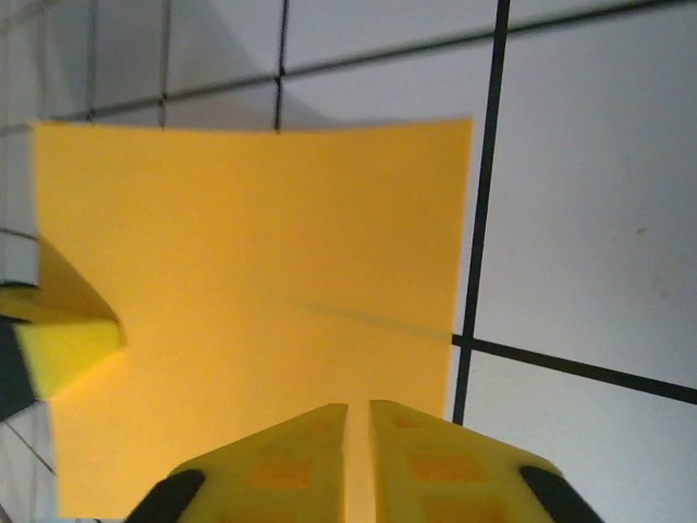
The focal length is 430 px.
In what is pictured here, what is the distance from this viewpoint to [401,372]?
160 millimetres

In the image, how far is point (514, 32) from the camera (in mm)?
132

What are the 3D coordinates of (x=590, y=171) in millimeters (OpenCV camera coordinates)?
(69, -27, 121)

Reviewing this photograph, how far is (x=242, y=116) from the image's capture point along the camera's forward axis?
211mm

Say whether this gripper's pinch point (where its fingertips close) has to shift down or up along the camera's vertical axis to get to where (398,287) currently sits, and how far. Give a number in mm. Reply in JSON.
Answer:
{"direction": "up", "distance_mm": 27}

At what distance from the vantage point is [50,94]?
1.179 feet

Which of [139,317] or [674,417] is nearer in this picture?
[674,417]

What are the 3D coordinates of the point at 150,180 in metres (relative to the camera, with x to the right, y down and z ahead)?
(-0.091, -0.039, 0.196)

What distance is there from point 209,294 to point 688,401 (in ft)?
0.586

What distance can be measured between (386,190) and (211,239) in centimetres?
8.8

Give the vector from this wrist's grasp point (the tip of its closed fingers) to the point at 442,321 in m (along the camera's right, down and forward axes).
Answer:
(0.031, -0.015, 0.056)

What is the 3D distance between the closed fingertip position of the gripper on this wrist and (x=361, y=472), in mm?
92

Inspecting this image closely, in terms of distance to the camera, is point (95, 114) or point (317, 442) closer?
point (317, 442)

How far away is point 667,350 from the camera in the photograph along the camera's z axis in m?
0.111

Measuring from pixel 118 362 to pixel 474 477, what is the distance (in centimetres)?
19.4

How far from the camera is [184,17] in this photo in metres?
0.238

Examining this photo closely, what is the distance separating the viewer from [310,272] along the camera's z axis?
0.185m

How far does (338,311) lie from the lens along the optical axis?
0.580 ft

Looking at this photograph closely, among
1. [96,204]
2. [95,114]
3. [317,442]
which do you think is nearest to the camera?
[317,442]

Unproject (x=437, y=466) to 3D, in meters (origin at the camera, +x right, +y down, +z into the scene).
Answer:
(0.015, 0.033, 0.070)

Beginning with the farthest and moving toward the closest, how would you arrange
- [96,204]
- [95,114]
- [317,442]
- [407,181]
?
[95,114]
[96,204]
[407,181]
[317,442]

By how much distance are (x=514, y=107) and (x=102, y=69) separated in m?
0.294

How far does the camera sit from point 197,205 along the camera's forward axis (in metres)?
0.199

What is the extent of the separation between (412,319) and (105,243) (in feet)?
0.478

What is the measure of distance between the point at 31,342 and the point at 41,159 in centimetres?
8.1

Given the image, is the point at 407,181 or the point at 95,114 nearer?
the point at 407,181

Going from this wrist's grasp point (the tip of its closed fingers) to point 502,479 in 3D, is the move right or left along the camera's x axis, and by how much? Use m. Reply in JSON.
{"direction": "right", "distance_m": 0.020}
